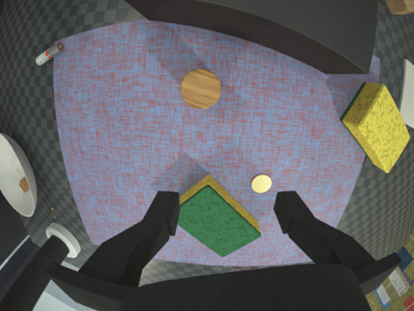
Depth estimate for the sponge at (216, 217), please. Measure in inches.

8.1 inches

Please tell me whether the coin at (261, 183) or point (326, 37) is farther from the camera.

the coin at (261, 183)

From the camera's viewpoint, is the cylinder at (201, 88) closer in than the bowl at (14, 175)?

yes

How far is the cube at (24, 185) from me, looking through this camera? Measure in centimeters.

22.8 centimeters

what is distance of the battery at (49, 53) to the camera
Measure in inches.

6.2 inches

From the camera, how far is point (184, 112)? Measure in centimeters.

19.4 centimeters

